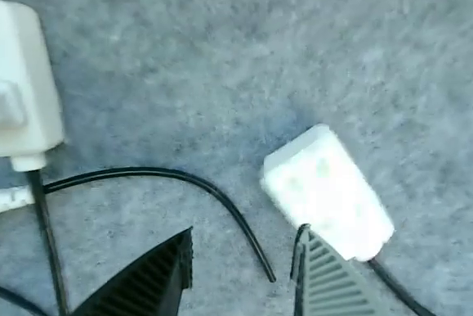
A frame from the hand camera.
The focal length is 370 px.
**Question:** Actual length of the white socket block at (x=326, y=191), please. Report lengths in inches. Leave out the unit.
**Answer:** 2.2

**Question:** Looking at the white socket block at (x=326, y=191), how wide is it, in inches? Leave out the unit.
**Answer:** 1.2

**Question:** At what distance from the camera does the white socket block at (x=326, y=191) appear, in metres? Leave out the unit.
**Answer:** 0.134

